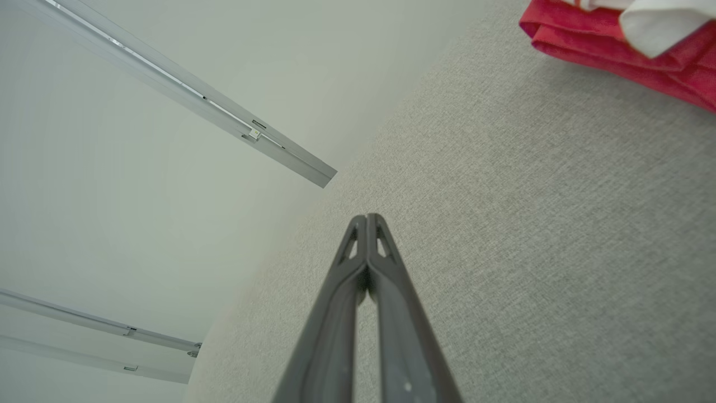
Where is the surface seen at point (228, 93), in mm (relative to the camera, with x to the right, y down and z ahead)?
(-233, -193, 495)

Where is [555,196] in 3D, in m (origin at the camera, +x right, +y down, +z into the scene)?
(0.116, -0.002, 0.159)

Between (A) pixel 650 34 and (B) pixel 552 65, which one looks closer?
(A) pixel 650 34

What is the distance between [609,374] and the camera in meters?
0.110

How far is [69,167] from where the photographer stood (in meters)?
0.496

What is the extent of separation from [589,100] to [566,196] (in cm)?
7.0

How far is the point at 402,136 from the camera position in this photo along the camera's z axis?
33.8 centimetres

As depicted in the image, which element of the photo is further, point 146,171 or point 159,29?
point 146,171

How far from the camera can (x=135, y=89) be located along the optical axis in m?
0.460

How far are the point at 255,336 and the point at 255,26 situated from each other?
0.491m

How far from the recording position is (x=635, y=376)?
0.104m

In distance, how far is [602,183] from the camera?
0.472 feet

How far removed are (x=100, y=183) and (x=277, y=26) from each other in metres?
0.452

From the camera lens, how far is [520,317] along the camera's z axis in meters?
0.144

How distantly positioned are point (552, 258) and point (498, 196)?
54 mm

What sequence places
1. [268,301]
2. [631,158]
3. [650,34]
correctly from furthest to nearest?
[268,301]
[631,158]
[650,34]

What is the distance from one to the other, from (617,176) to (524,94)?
10.4cm

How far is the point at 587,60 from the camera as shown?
0.155m

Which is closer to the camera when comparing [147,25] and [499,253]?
[499,253]

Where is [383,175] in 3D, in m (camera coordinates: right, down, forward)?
(0.031, -0.029, 0.323)

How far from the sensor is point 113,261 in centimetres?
59.4

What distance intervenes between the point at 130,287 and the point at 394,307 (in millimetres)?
807

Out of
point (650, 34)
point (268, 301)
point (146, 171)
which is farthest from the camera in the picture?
point (146, 171)
